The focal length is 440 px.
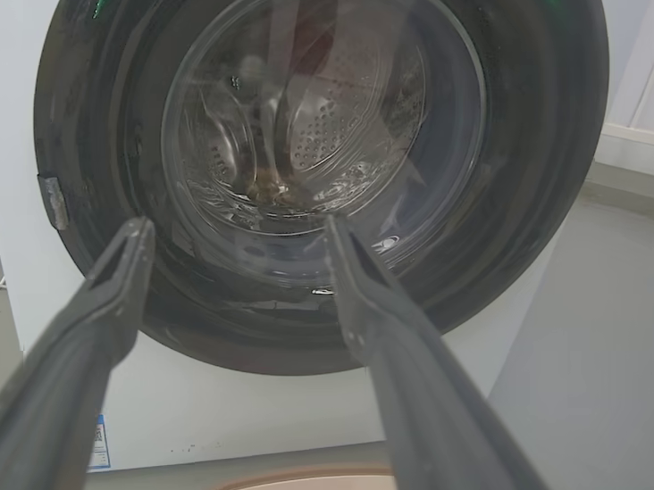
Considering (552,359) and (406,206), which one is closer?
(406,206)

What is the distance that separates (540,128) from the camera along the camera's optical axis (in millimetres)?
428

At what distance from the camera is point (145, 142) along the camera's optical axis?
35.0 cm

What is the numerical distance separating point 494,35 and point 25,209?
0.43 metres

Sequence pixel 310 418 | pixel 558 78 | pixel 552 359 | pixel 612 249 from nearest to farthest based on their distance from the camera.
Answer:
1. pixel 558 78
2. pixel 310 418
3. pixel 552 359
4. pixel 612 249

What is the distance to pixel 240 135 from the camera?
1.388 ft

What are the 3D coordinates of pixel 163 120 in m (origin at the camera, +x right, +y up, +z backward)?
(-0.138, 0.107, -0.352)

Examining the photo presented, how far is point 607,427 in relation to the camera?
80.9 cm

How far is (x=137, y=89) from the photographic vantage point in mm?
322

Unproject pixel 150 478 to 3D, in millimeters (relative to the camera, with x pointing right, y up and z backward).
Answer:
(-243, -326, -603)

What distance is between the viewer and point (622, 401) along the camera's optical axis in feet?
2.84

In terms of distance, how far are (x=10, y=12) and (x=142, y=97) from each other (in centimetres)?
11.3

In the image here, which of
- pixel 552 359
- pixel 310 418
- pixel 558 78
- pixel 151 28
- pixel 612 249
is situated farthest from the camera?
pixel 612 249

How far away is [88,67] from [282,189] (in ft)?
0.76

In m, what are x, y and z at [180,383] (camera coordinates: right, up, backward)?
(-0.176, -0.167, -0.522)

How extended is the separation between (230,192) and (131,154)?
4.90 inches

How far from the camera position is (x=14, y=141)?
12.57 inches

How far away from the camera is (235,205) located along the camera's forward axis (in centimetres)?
45.9

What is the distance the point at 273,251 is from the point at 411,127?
0.644 ft

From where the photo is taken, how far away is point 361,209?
0.51m

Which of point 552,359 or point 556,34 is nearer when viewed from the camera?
point 556,34

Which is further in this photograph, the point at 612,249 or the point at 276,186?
the point at 612,249

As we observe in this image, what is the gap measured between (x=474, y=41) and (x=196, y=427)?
1.778 ft
